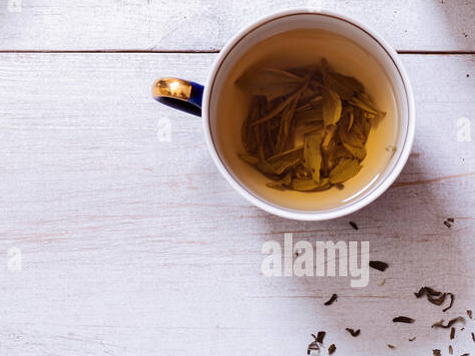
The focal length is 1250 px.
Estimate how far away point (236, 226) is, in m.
0.559
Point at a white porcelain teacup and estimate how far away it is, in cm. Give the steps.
Pixel: (301, 51)
Opposite edges: (156, 82), (413, 127)
Apparent size = sqrt((413 - 156)^2 + (127 - 82)^2) = 261 px
Real size ≈ 10.9 cm
Distance from the camera = focal length * real size / apparent size = 1250 * 10.9 / 261 = 52.2 cm
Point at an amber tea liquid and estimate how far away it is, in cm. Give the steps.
Pixel: (302, 58)
Opposite edges: (213, 93), (396, 135)
Apparent size = sqrt((396 - 213)^2 + (135 - 93)^2) = 188 px
Real size ≈ 7.9 cm
Distance from the camera = focal length * real size / apparent size = 1250 * 7.9 / 188 = 52.5 cm
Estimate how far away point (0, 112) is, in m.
0.560
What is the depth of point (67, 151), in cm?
56.0
